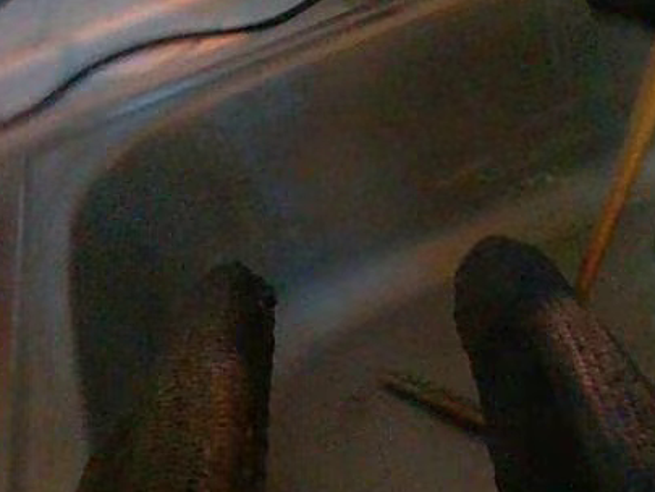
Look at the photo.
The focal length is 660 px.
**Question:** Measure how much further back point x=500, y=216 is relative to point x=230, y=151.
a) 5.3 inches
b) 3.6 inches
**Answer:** b

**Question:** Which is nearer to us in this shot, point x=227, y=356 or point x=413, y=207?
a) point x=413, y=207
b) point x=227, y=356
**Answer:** b

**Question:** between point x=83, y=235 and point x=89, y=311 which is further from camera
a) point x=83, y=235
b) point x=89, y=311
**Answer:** a

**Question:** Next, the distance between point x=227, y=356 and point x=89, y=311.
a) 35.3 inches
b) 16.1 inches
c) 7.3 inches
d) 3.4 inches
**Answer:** c

